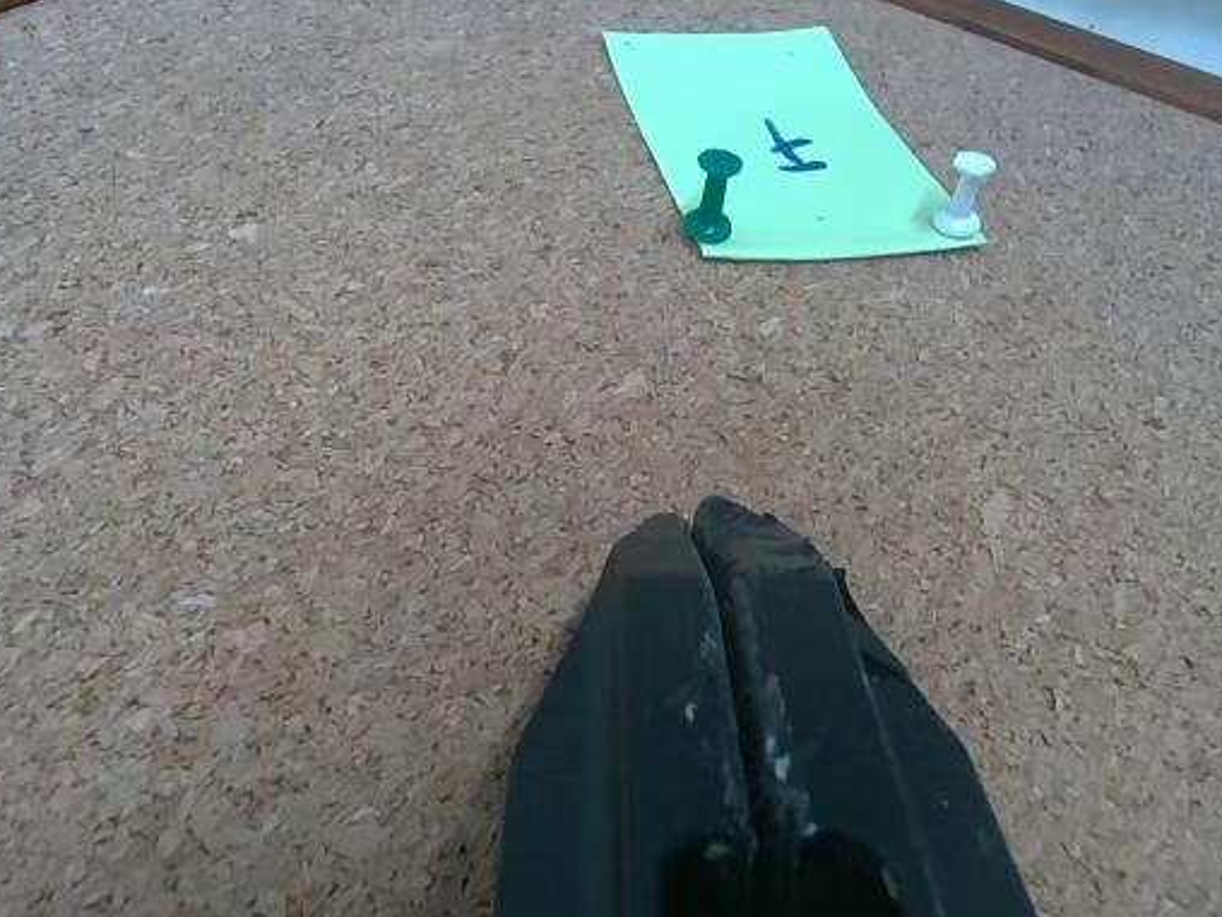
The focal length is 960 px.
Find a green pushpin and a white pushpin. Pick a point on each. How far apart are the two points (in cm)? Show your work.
Green pushpin: at (710, 200), depth ≈ 14.7 cm
White pushpin: at (963, 196), depth ≈ 15.9 cm
Gap in the image plane ≈ 4.4 cm
Depth gap = 15.9 - 14.7 = 1.2 cm
Distance = √(gap in the image plane² + depth gap²) = √(4.4² + 1.2²) = 4.6 cm
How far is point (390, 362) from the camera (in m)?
0.123
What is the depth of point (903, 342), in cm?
14.0
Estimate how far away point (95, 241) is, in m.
0.131
